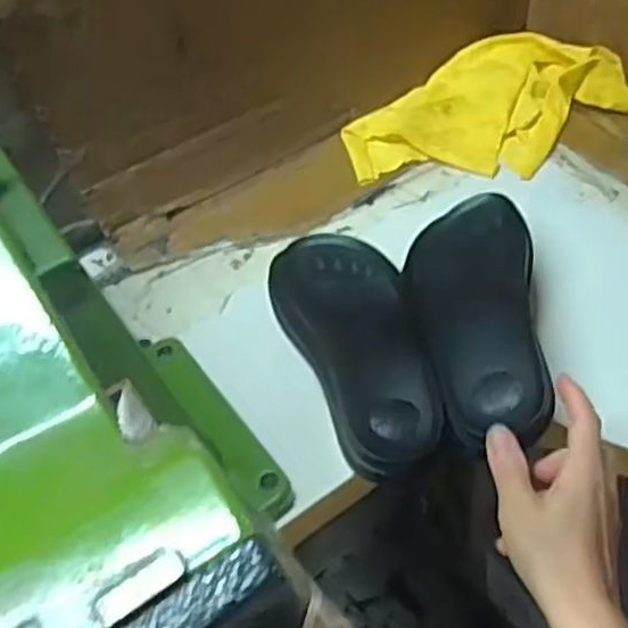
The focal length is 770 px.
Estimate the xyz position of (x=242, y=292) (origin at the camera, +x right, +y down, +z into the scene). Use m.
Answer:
(-0.060, -0.018, 0.675)

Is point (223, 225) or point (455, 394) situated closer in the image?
point (455, 394)

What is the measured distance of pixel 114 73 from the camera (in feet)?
2.211

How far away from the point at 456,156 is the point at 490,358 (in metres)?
0.299

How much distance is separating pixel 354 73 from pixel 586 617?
58.6 cm

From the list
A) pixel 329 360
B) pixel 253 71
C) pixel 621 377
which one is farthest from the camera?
pixel 253 71

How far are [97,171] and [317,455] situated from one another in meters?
0.337

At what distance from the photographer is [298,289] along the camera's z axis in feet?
2.090

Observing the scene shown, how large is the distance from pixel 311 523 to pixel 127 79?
1.332 feet

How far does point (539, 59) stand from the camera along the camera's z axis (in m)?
0.817

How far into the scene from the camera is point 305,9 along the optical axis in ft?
2.390

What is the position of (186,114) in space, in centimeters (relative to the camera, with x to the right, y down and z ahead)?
(-11.6, -18.3, 73.0)

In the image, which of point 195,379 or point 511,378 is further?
point 195,379

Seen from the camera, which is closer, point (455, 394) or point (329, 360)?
point (455, 394)

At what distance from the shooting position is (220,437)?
1.830 ft

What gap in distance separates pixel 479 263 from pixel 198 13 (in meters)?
0.326

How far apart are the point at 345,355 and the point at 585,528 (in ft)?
0.728

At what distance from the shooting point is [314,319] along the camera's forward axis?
60.3cm

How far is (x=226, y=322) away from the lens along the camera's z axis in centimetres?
65.0

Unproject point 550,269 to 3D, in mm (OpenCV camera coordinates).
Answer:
(221, -42, 704)

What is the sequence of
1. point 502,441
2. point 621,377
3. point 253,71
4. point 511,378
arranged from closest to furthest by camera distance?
point 502,441
point 511,378
point 621,377
point 253,71

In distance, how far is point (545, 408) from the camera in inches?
19.33

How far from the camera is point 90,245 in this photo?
727 millimetres
